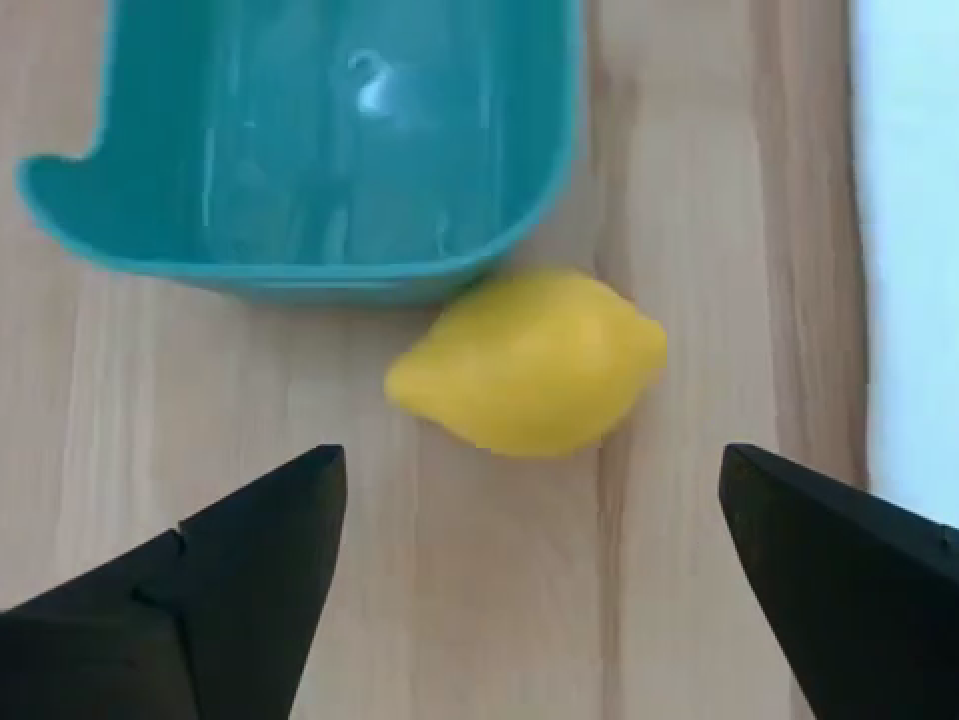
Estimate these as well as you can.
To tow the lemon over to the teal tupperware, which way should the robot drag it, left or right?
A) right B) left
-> B) left
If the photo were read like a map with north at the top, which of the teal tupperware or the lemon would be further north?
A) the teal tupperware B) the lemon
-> A) the teal tupperware
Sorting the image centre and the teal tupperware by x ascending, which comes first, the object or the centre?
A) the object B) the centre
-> A) the object
